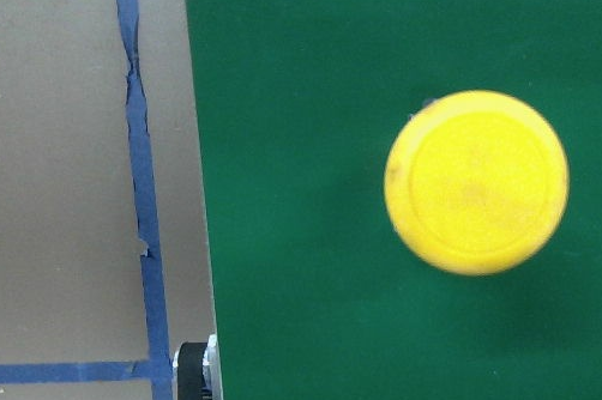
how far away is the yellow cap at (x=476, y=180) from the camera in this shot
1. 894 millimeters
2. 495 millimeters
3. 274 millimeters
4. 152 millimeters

4

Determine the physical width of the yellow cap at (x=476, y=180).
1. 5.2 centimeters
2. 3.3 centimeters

1

